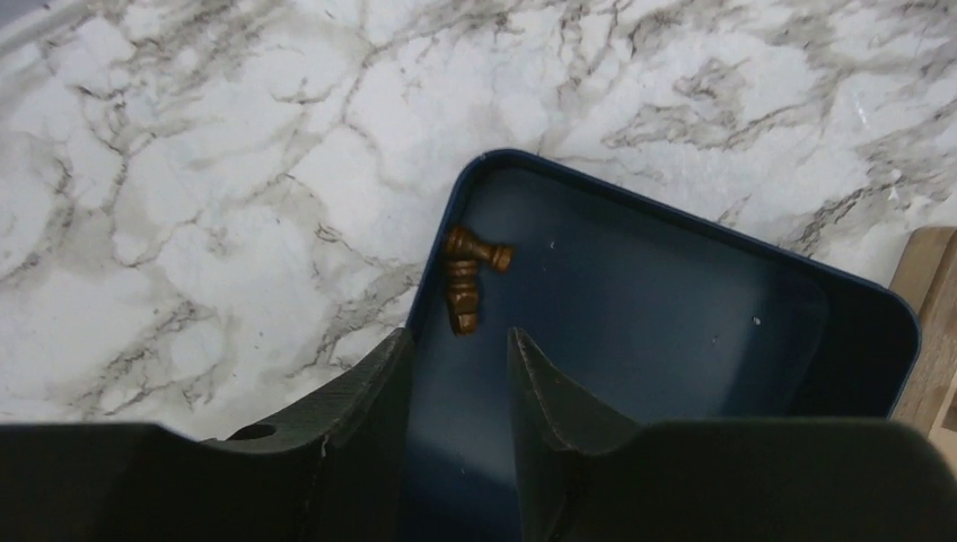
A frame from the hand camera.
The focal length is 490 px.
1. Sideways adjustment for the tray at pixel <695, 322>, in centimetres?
Maybe 11.2 centimetres right.
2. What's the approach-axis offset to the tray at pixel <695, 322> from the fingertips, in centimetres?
5.4 centimetres or so.
